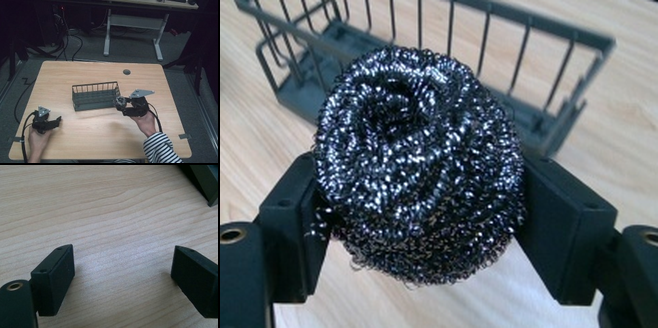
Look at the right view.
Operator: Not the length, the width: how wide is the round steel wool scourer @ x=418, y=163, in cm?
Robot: 5.1 centimetres
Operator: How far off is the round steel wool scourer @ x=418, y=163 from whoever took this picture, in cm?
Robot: 7.5 centimetres
